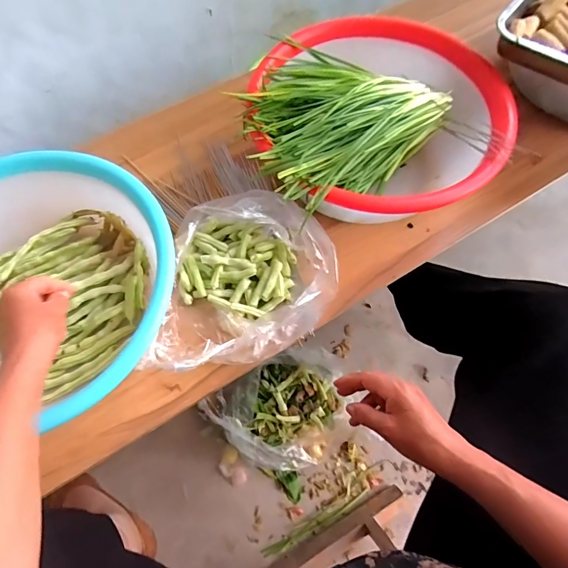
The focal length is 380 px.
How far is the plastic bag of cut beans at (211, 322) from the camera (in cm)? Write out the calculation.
Edges: (137, 369), (315, 218)
Physical size ≈ 30.9 cm
Size in the image = √((315 - 137)² + (369 - 218)²) = 233 px
Depth = focal length × physical size / size in the image = 380 × 30.9 / 233 = 50.4 cm
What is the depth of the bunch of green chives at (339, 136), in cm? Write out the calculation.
Edges: (283, 197), (404, 78)
Physical size ≈ 25.0 cm
Size in the image = √((404 - 283)² + (197 - 78)²) = 170 px
Depth = focal length × physical size / size in the image = 380 × 25.0 / 170 = 55.9 cm
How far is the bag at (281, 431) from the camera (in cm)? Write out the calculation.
Edges: (223, 432), (341, 364)
Physical size ≈ 25.6 cm
Size in the image = √((341 - 223)² + (432 - 364)²) = 136 px
Depth = focal length × physical size / size in the image = 380 × 25.6 / 136 = 71.5 cm
